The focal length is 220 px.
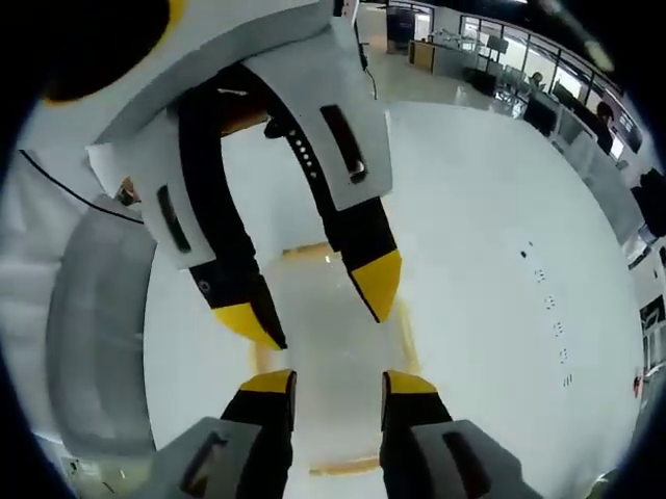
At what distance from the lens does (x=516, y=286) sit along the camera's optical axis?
211 mm

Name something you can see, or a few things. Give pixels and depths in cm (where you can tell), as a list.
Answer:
- grey chair [88, 312]
- container [333, 431]: 16.9 cm

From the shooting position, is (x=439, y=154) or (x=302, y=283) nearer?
(x=302, y=283)

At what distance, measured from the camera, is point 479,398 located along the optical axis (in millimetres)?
163

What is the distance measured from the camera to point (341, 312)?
0.738 ft

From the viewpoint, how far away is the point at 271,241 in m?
0.28

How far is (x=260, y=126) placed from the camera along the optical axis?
1.449ft

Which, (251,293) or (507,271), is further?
(507,271)

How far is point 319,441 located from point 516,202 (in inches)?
17.57

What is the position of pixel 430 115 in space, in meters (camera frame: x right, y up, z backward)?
(0.231, 0.366, -0.406)

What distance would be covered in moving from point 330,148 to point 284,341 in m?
0.10

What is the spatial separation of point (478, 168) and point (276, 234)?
366mm

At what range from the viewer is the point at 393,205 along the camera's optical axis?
0.28 metres

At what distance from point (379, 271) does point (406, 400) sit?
56 millimetres

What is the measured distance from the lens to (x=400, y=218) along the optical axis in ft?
0.89

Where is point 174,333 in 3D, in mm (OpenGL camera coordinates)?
(-220, -92, -229)

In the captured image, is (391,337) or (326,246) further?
(326,246)

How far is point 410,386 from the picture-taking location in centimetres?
8.4
